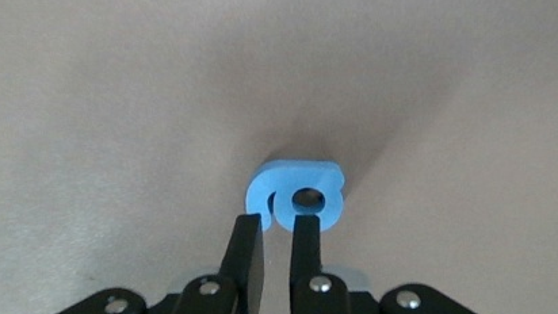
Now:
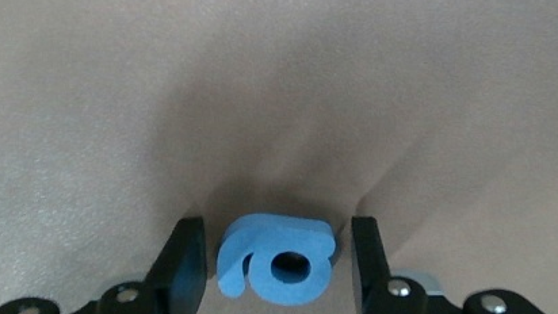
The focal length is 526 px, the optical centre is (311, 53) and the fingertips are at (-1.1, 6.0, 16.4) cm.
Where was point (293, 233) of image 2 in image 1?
[308, 172]
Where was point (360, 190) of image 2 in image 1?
[363, 132]
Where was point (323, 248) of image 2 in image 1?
[334, 183]
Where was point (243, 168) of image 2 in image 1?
[264, 126]
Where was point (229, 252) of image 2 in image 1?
[255, 192]
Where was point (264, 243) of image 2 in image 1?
[284, 183]
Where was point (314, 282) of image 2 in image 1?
[329, 212]
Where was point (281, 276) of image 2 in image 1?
[301, 209]
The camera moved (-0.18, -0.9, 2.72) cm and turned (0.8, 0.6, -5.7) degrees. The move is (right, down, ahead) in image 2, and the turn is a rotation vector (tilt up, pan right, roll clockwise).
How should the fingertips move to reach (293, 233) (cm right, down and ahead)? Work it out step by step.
Match in image 1: (308, 172)
Lens distortion: small
Without the rotation = (308, 172) rotated by (-0.8, -0.6, 5.7) degrees = (290, 179)
Shift in y = 179 − 233 = -54 px
Pixels from centre = 179 − 53 = 126 px
Depth = (focal length × move down − pixels from centre × move ahead) ÷ shift = (526 × (-0.9) − 126 × 2.72) ÷ (-54) = (-473.4 − 342.72) ÷ (-54) = -816.12 ÷ (-54) = 15.1 cm
Right of the camera = (x − centre x) × depth ÷ focal length = (293 − 311) × 15.1 ÷ 526 = -0.5 cm
Down from the camera = (y − centre y) × depth ÷ focal length = (233 − 53) × 15.1 ÷ 526 = 5.2 cm
Offset = (right, down, depth) − fingertips = (-0.5, 5.2, 15.1) − (-1.1, 6.0, 16.4) = (0.6, -0.8, -1.3) cm
Between the fingers? yes
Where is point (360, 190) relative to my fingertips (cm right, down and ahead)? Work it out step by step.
Match in image 1: (363, 132)
Lens distortion: small
Without the rotation = (363, 132) rotated by (-0.8, -0.6, 5.7) degrees = (349, 144)
Shift in y = 144 − 190 = -46 px
Pixels from centre = 144 − 53 = 91 px
Depth = (focal length × move down − pixels from centre × move ahead) ÷ shift = (526 × (-0.9) − 91 × 2.72) ÷ (-46) = (-473.4 − 247.52) ÷ (-46) = -720.92 ÷ (-46) = 15.7 cm
Right of the camera = (x − centre x) × depth ÷ focal length = (360 − 311) × 15.7 ÷ 526 = 1.5 cm
Down from the camera = (y − centre y) × depth ÷ focal length = (190 − 53) × 15.7 ÷ 526 = 4.1 cm
Offset = (right, down, depth) − fingertips = (1.5, 4.1, 15.7) − (-1.1, 6.0, 16.4) = (2.6, -1.9, -0.7) cm
Between the fingers? no
